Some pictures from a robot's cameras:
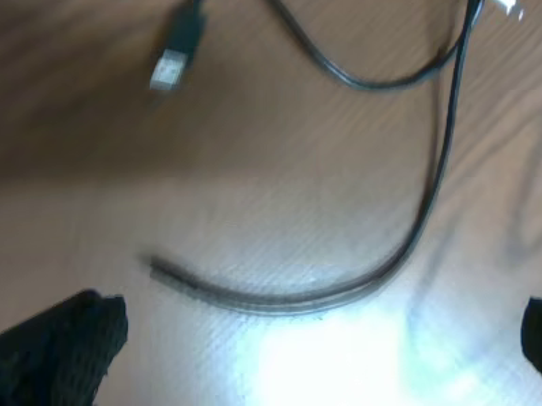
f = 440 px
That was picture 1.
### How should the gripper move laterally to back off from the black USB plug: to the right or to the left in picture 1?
right

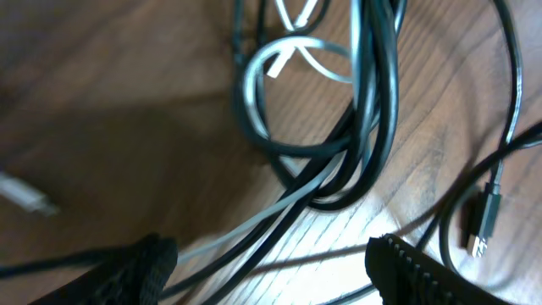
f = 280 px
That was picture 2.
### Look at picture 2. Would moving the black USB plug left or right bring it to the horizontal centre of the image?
left

